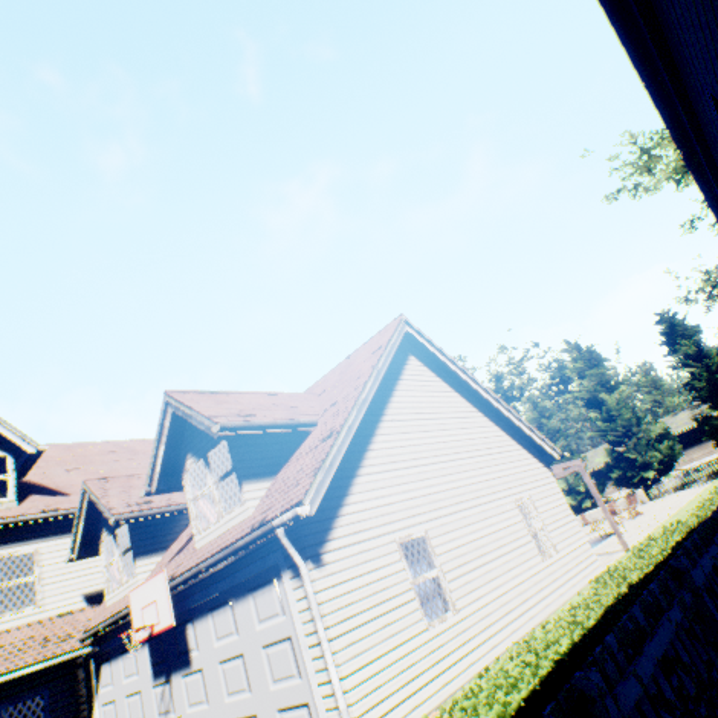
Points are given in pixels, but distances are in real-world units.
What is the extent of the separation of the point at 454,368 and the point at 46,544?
12726 millimetres

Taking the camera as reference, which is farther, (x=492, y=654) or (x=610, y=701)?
(x=492, y=654)

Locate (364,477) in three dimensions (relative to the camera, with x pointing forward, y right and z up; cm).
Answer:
(966, 10, -230)

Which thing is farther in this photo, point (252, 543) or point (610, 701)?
point (252, 543)

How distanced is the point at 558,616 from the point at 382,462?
507cm

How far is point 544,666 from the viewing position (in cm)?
718

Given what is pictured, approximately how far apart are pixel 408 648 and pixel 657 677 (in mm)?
5603

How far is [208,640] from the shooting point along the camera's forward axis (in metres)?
9.63

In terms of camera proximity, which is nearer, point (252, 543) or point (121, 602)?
point (252, 543)

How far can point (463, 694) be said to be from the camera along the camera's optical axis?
304 inches

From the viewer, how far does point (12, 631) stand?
41.4 ft

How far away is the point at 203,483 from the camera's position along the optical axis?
11.2m

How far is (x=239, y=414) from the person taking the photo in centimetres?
995

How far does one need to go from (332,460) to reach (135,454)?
15303 mm

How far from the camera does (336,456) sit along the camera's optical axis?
885cm

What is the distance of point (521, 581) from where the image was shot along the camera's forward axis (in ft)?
37.3

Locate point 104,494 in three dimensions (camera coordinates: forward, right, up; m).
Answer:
(12.80, -6.62, -3.50)

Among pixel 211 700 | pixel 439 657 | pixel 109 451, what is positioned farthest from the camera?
pixel 109 451

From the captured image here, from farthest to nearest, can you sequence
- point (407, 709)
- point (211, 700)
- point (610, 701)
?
point (211, 700) → point (407, 709) → point (610, 701)

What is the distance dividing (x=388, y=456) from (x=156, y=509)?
6.33 meters

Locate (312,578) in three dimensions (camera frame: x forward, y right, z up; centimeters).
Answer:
(776, -73, -340)

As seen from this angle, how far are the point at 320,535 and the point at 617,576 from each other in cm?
839

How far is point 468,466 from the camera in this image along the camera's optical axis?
40.7ft
